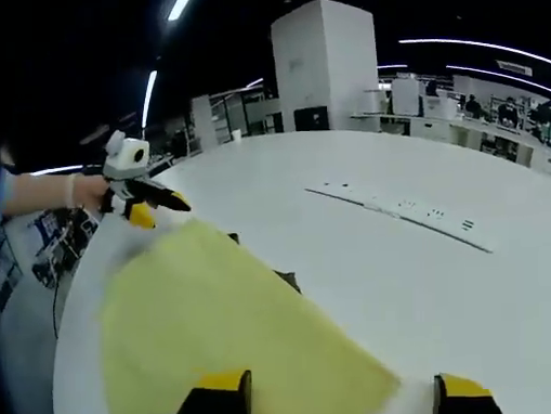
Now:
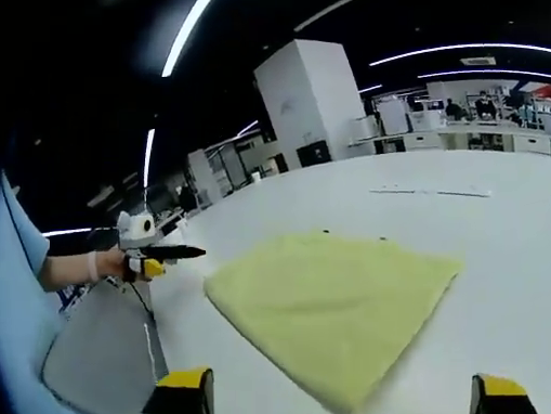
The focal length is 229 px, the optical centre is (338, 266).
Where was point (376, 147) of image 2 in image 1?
[381, 124]
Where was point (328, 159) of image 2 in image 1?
[325, 127]
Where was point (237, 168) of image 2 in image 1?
[240, 120]
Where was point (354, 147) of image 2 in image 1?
[356, 120]
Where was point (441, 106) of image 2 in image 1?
[462, 100]
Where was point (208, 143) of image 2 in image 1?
[214, 91]
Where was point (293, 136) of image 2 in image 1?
[296, 96]
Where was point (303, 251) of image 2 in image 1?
[154, 288]
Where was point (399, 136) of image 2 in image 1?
[407, 117]
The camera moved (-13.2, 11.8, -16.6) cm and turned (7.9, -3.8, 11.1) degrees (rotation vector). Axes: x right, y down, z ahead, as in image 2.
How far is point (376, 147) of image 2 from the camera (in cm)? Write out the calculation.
Same point in image 1: (381, 124)
Lens distortion: too large to triangulate
Estimated depth ~ 287.0 cm
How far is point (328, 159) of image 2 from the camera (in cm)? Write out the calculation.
Same point in image 1: (325, 127)
Lens distortion: too large to triangulate
Estimated depth ~ 252.8 cm
